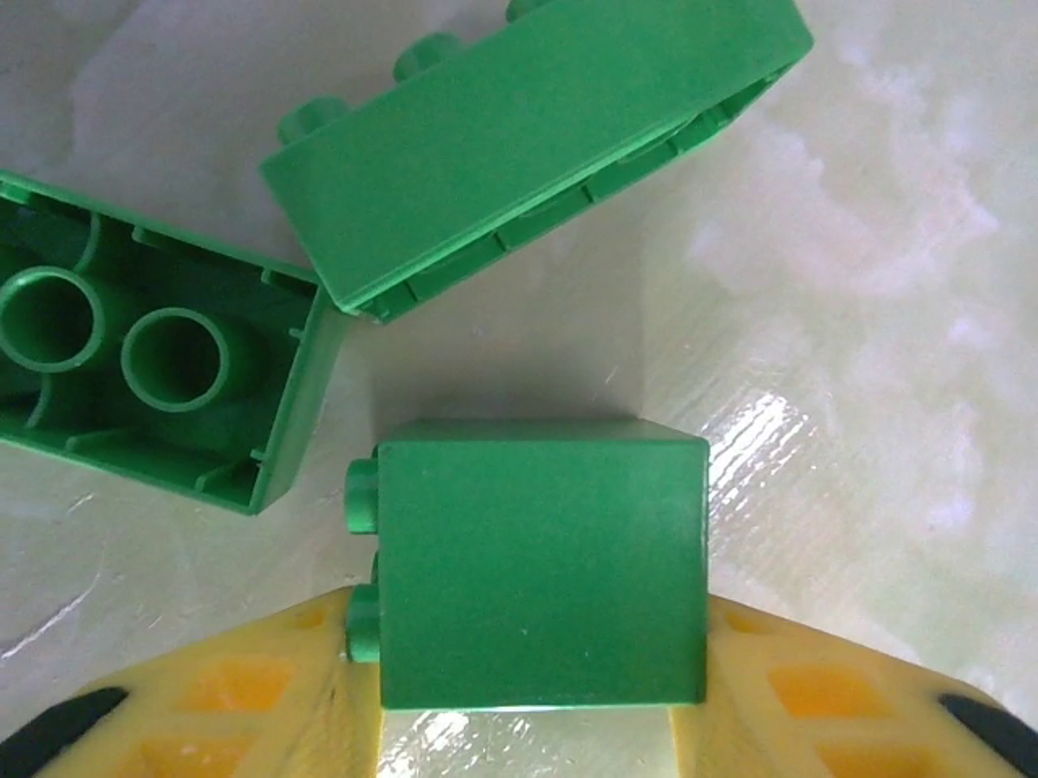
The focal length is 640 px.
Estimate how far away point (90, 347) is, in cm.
7.9
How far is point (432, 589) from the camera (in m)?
0.073
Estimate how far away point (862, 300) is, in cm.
10.8
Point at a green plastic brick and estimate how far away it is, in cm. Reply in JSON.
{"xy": [542, 574], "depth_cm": 7.4}
